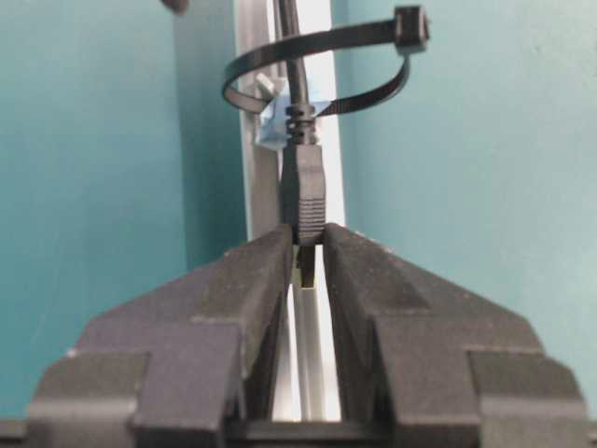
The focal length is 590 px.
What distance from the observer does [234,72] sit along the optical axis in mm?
135

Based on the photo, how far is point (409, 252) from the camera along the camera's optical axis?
208 mm

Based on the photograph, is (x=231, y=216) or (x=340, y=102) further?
(x=231, y=216)

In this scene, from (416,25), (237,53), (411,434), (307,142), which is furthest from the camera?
(237,53)

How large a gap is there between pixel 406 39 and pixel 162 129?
0.379ft

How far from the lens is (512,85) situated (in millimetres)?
213

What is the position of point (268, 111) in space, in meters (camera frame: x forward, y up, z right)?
(0.169, 0.031, -0.006)

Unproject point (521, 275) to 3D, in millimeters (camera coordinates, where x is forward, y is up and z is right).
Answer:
(209, -20, 82)

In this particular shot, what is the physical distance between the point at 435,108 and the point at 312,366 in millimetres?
100

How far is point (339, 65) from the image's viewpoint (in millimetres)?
208

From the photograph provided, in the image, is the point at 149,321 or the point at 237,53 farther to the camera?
the point at 237,53

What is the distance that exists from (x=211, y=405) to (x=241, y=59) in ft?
0.29

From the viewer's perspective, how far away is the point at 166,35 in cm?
20.5

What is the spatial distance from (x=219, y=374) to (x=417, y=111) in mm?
161

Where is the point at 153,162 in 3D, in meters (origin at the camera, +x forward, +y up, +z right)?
(0.203, 0.020, -0.046)

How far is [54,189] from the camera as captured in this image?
0.657ft

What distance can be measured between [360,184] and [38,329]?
120 mm

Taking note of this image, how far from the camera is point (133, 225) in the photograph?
0.20 meters

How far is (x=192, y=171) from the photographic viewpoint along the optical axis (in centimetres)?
20.4

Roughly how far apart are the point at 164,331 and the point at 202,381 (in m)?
0.01

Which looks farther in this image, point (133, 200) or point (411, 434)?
point (133, 200)

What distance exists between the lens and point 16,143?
0.656 ft

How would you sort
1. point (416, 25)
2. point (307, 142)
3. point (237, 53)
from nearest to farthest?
1. point (416, 25)
2. point (307, 142)
3. point (237, 53)
